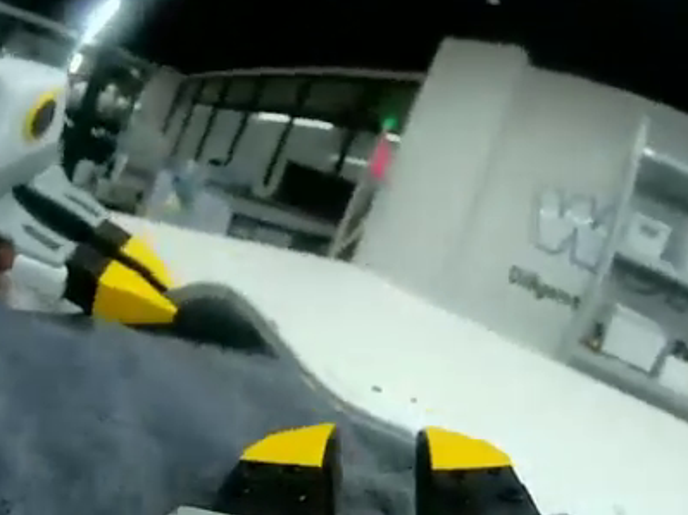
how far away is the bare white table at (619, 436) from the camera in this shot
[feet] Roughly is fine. 1 foot
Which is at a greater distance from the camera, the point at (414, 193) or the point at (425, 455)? The point at (414, 193)
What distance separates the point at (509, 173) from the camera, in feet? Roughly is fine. 8 feet
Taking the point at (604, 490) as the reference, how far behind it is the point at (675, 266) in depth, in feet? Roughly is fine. 4 feet
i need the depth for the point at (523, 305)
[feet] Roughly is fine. 7 feet
